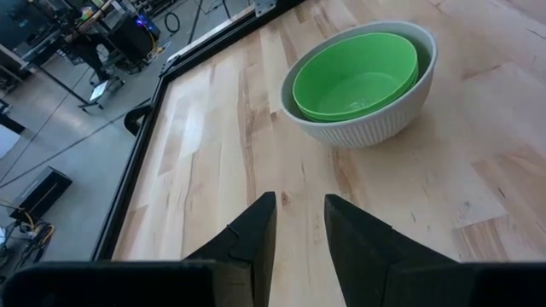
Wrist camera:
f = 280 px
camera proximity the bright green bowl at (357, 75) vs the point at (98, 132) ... The bright green bowl at (357, 75).
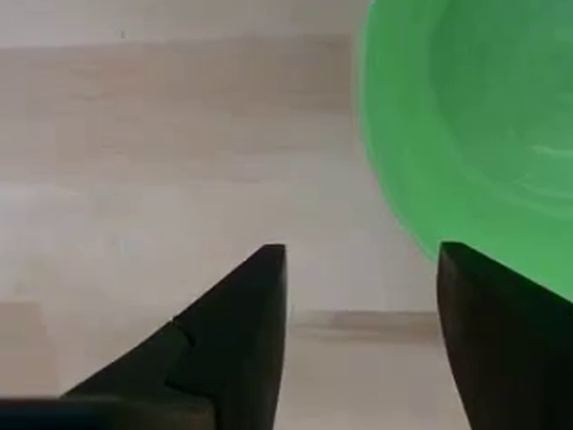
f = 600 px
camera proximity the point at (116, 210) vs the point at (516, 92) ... The point at (516, 92).
